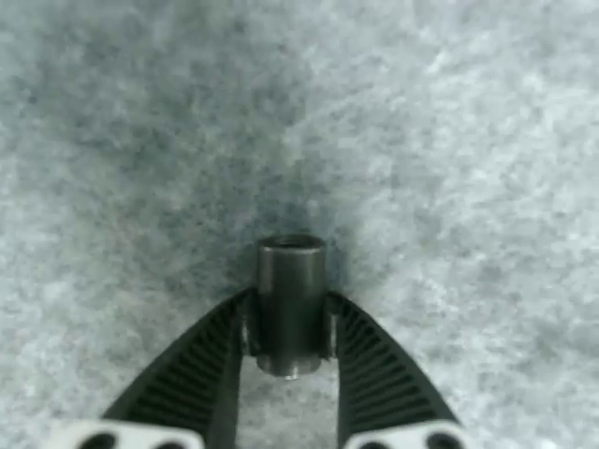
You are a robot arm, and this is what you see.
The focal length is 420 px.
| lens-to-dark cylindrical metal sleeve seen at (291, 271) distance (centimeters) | 10.2 |
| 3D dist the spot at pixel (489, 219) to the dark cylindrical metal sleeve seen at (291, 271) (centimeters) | 5.2 |
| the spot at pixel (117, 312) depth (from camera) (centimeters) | 12.3 |
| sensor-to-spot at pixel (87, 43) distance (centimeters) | 10.5 |
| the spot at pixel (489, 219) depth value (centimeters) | 10.9 |
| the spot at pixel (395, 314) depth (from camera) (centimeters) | 11.8 |
